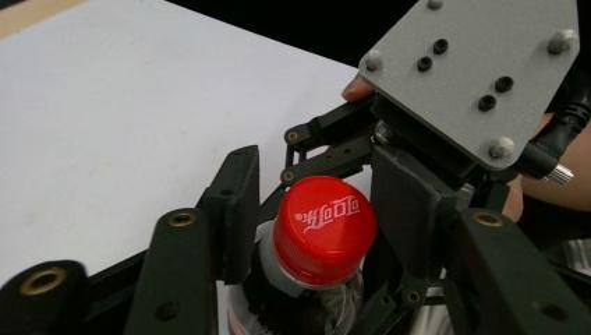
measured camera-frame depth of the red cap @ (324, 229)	8.5 centimetres.
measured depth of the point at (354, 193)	9.4 centimetres.
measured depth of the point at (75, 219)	25.4 centimetres.
